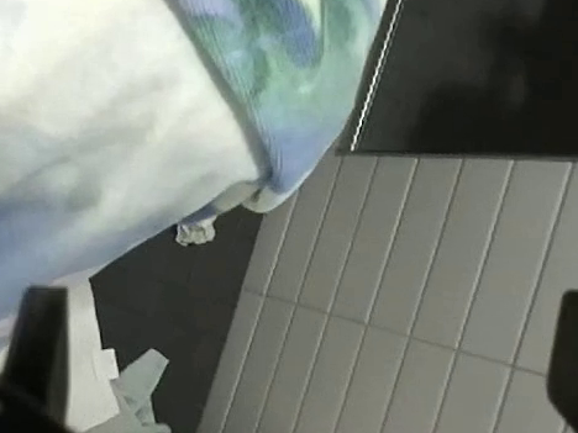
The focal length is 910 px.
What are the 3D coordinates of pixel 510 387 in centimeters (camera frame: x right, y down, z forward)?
(22.3, 17.7, 97.6)

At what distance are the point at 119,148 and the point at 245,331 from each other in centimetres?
109.1

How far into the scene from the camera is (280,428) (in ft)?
4.099

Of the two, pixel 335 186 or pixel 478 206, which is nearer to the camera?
pixel 478 206

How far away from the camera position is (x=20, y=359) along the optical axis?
0.125 m

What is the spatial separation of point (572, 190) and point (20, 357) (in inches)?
36.69

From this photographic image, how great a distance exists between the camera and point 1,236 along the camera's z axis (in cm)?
36.8

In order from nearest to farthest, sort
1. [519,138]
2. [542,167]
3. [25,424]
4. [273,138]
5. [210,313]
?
[25,424] < [273,138] < [542,167] < [210,313] < [519,138]

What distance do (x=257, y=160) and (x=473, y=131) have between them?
1355 mm

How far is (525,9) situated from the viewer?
5.579ft

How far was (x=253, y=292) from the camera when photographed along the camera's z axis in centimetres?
140.4

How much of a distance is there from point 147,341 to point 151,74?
1.077 metres

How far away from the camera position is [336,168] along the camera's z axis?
1.340 metres

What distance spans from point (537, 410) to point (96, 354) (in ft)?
1.965

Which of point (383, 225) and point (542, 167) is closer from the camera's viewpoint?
point (542, 167)

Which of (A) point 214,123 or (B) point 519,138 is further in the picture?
(B) point 519,138

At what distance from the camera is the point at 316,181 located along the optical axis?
1368 millimetres

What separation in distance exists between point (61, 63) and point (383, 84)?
1262 millimetres

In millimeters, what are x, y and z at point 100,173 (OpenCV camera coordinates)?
(-69, -16, 323)

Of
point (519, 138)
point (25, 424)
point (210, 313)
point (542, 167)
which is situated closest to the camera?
point (25, 424)

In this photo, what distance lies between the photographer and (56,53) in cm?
29.1

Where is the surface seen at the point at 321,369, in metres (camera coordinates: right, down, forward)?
(0.040, 0.203, 1.217)

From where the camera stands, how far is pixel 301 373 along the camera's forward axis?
1.248 meters
